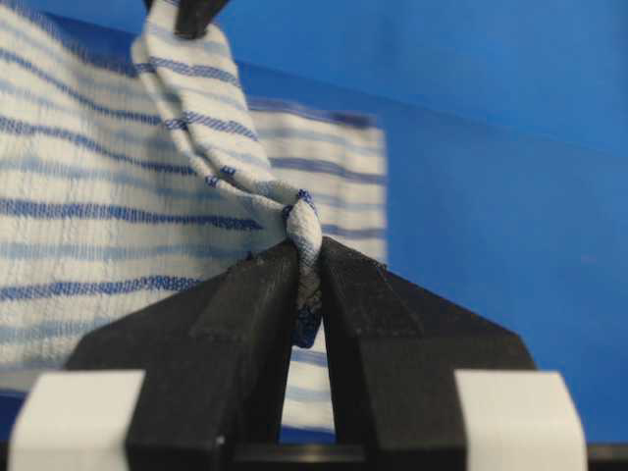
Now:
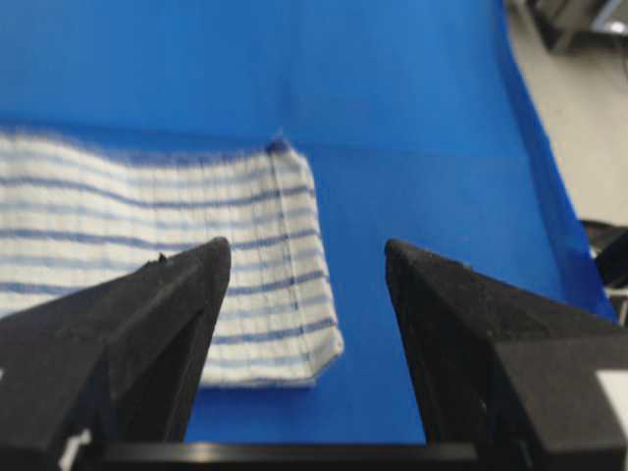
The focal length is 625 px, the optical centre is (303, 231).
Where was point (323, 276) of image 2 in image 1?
hidden
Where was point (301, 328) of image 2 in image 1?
hidden
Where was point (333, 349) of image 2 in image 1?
hidden
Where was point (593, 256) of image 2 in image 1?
out of view
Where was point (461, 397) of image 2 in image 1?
on the gripper
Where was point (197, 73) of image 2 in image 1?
out of view
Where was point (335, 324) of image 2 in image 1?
hidden
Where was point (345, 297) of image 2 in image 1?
hidden
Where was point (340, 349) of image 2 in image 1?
hidden
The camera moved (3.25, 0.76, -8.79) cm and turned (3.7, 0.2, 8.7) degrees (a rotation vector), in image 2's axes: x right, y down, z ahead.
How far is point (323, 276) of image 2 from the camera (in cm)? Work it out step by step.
Same point in image 1: hidden, so can't triangulate
Depth ≈ 32.8 cm
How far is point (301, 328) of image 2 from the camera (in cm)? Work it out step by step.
Same point in image 1: hidden, so can't triangulate
Depth ≈ 31.4 cm
